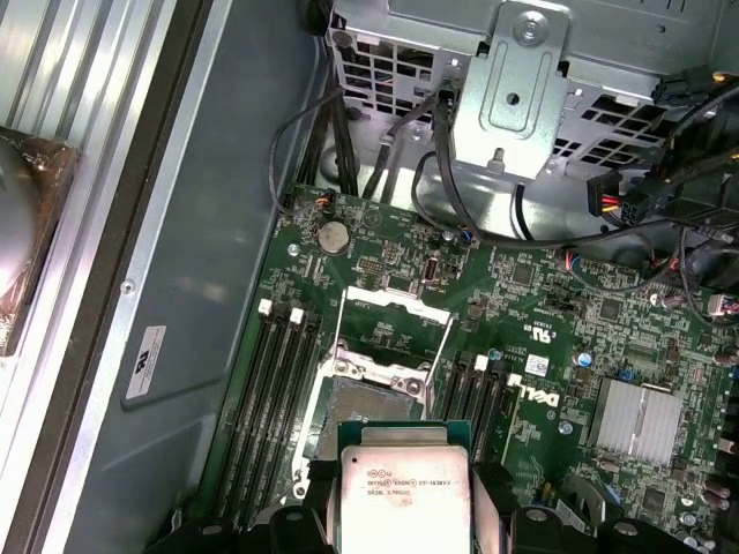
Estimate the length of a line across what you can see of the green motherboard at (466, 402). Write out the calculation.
True size ≈ 30.1 cm
Endpoints: (240, 347), (714, 462)
Size in the image = √((714 − 240)² + (462 − 347)²) = 488 px
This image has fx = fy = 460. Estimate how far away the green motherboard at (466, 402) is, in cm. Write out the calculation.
Depth = focal length × true size ÷ size in the image = 460 × 30.1 ÷ 488 = 28.4 cm
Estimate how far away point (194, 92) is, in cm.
15.5
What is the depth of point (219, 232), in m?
0.222
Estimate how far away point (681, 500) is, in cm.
27.3
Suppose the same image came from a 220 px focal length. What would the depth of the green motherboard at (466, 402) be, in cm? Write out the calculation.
Depth = focal length × true size ÷ size in the image = 220 × 30.1 ÷ 488 = 13.6 cm
